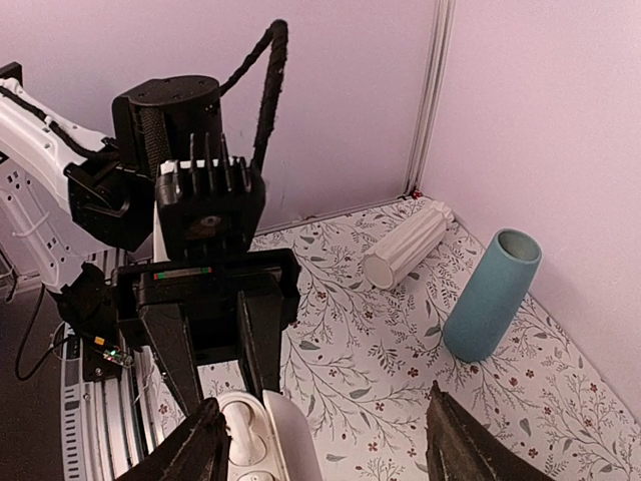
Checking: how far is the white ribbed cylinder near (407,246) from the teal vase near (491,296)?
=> Approx. 8.1 in
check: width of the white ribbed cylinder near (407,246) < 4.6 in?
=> Yes
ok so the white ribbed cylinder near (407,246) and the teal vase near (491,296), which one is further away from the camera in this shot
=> The white ribbed cylinder
